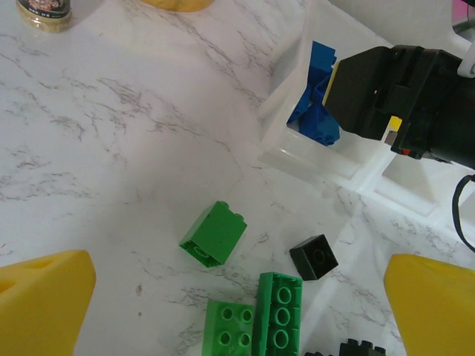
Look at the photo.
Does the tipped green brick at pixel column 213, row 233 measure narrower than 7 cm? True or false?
true
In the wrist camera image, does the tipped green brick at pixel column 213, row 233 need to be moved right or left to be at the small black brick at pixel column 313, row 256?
right
